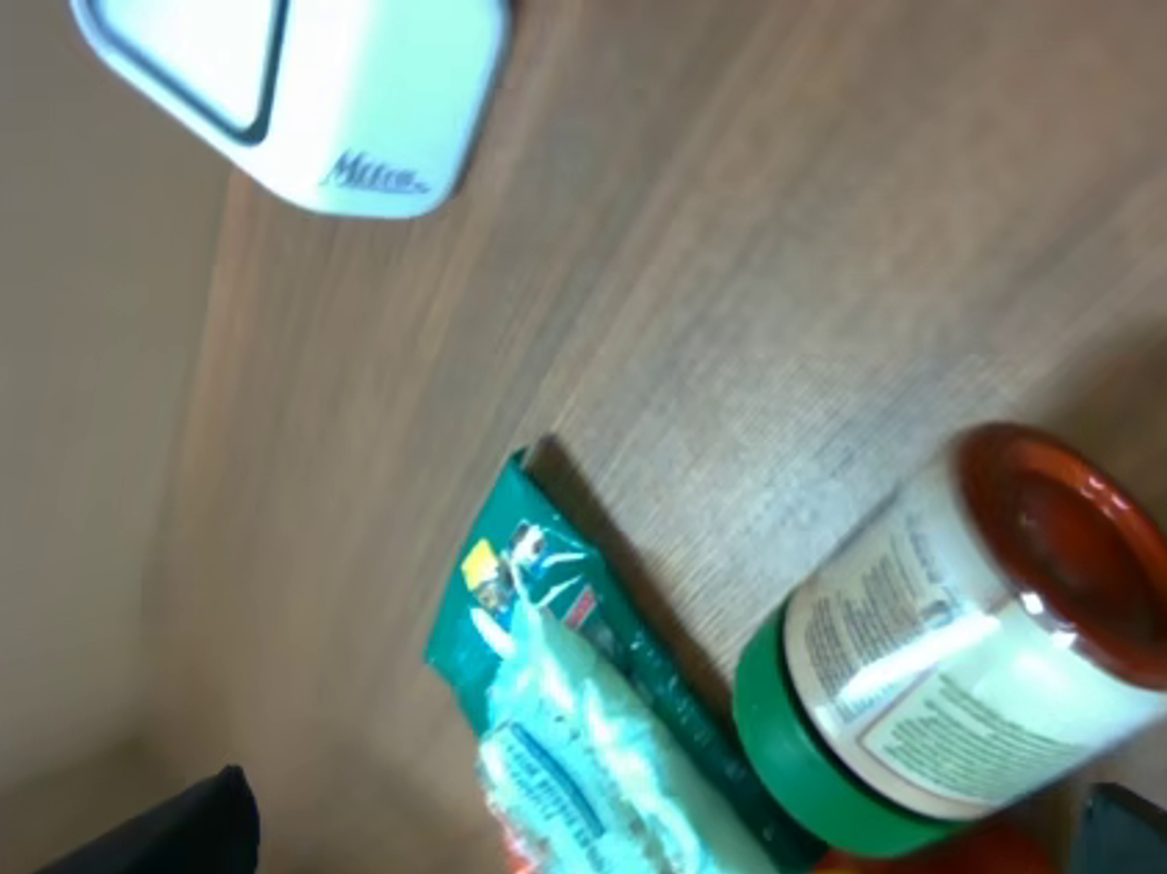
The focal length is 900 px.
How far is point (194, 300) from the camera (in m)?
0.51
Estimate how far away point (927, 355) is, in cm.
22.3
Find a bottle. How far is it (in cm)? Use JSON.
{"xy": [988, 640], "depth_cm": 15.8}
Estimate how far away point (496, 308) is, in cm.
33.3
